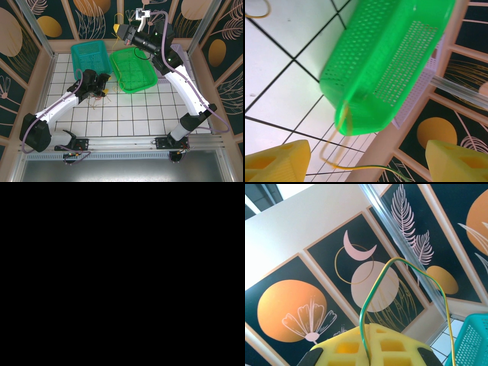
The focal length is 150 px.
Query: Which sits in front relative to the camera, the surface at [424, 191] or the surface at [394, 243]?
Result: The surface at [424, 191] is closer to the camera.
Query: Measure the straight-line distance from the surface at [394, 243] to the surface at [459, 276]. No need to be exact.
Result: Somewhere around 333 mm.
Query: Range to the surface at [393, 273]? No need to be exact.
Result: It's about 774 mm away.
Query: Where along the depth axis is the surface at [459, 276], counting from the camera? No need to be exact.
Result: Estimated at 635 mm.
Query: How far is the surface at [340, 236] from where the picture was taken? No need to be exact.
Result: It's 680 mm away.
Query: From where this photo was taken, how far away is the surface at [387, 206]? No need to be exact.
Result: Looks like 707 mm.
